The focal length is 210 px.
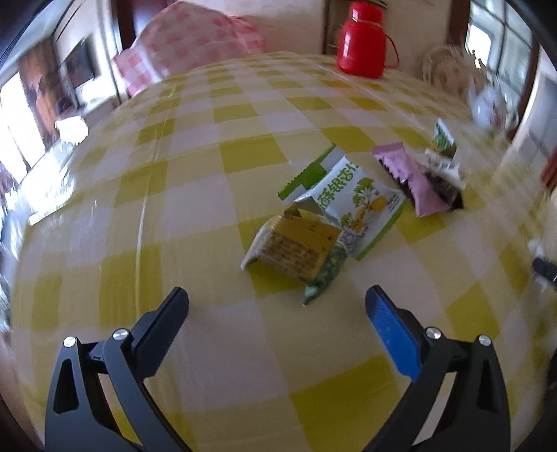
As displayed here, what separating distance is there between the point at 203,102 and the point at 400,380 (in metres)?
0.40

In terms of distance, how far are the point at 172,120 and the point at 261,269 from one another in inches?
10.33

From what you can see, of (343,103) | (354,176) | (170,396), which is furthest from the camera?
(343,103)

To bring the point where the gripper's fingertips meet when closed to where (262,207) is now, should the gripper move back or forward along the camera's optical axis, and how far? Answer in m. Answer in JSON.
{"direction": "forward", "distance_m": 0.023}

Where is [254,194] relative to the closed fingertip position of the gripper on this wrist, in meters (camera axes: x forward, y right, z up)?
(0.031, -0.018, 0.060)

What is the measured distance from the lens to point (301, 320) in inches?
4.23

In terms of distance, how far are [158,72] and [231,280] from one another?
3.273 feet

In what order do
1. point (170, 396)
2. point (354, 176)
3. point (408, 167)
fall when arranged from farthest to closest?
point (408, 167), point (354, 176), point (170, 396)

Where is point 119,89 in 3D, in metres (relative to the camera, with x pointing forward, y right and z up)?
(1.563, -1.826, 1.604)

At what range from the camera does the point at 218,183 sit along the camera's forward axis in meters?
0.17

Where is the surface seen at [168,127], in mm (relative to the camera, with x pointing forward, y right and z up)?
(240, -148, 138)

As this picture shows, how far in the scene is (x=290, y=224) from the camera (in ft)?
0.37

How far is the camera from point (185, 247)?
13.3 cm

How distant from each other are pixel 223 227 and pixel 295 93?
0.29 m

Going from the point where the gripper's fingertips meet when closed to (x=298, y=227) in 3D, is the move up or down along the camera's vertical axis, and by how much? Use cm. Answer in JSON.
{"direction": "up", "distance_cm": 3.6}

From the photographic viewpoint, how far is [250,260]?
0.404 ft

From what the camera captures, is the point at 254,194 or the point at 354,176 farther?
the point at 254,194

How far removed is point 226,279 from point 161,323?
0.164 feet

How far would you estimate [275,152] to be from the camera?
195 mm

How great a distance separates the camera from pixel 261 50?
89.0 centimetres

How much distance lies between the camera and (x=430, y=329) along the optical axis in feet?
0.21

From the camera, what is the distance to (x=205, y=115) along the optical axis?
0.830ft

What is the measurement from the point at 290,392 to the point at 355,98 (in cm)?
40.4

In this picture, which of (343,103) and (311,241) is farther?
(343,103)

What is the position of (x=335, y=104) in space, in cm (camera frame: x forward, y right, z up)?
(28.2, 8.9, 19.2)

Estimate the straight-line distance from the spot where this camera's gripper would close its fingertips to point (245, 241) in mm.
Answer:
34

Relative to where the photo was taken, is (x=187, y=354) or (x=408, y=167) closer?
(x=187, y=354)
